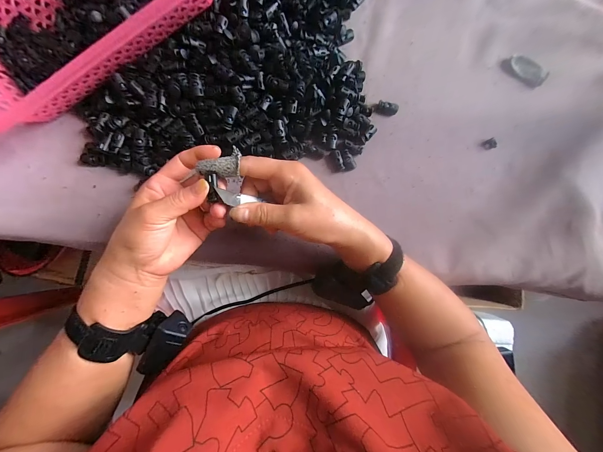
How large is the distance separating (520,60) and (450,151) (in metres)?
0.17

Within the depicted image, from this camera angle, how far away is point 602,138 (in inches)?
13.63

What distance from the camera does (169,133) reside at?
30.5 cm

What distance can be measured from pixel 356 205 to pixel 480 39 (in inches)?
12.15

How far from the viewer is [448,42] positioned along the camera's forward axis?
14.49 inches

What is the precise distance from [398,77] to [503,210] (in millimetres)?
234

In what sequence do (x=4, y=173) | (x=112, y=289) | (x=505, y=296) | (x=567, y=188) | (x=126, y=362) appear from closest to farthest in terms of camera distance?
1. (x=112, y=289)
2. (x=126, y=362)
3. (x=4, y=173)
4. (x=567, y=188)
5. (x=505, y=296)

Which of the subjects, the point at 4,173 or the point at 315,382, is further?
the point at 4,173

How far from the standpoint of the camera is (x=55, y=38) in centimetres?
29.4

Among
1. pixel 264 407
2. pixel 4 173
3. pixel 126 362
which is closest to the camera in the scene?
pixel 264 407

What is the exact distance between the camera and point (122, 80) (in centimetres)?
29.4

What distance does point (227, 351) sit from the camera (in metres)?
0.27

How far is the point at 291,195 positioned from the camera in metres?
0.24

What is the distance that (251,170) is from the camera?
237 mm

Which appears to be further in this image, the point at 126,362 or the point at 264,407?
the point at 126,362

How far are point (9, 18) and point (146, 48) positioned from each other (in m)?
0.17

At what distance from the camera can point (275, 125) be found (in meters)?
0.31

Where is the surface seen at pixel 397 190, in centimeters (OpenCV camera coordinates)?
(12.9, -4.7, 34.5)

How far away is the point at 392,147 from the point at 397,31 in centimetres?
16.6

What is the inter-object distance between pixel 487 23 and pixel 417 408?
50.5 cm

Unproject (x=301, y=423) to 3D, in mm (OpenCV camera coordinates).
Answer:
(0, 148, 192)

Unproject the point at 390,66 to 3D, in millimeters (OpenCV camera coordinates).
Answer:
(124, -223, 357)

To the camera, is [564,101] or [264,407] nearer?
[264,407]
